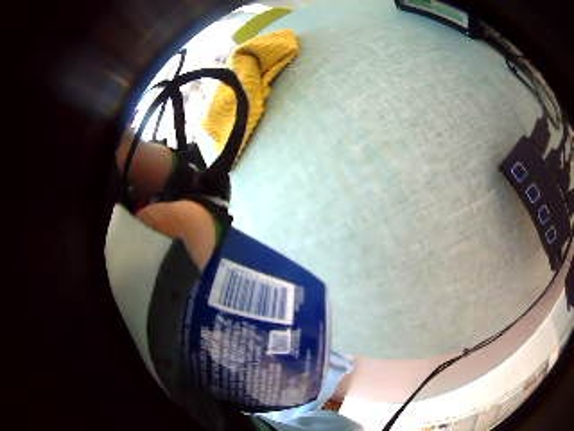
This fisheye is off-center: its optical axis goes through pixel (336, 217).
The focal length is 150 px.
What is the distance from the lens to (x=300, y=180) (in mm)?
140

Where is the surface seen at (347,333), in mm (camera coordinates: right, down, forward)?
(14, 154, 155)

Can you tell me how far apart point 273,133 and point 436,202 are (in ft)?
0.593

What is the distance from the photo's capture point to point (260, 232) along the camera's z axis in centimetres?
17.9

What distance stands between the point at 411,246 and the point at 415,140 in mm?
83

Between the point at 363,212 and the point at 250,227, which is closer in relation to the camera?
the point at 363,212

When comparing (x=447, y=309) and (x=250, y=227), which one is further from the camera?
(x=250, y=227)

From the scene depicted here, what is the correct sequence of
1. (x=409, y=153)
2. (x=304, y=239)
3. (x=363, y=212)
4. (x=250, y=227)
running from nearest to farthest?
(x=409, y=153)
(x=363, y=212)
(x=304, y=239)
(x=250, y=227)

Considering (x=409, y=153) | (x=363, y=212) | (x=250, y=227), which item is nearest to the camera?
(x=409, y=153)

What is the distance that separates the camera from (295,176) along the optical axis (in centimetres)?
14.2

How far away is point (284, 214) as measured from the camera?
156mm

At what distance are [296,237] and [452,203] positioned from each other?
0.489 ft

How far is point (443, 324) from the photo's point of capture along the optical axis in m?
0.099

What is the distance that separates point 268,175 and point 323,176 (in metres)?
0.076

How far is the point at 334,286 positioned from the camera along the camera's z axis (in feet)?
0.480

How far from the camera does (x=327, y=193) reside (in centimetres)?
13.0

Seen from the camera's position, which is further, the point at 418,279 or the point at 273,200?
the point at 273,200

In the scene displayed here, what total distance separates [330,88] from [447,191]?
14.0 cm

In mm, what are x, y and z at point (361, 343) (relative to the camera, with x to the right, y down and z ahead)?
(34, 174, 151)

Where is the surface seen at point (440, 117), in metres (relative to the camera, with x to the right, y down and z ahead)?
(0.078, -0.075, 0.075)

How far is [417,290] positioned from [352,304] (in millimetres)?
70

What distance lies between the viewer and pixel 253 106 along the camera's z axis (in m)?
0.126

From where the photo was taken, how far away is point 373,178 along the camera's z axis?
0.364 feet
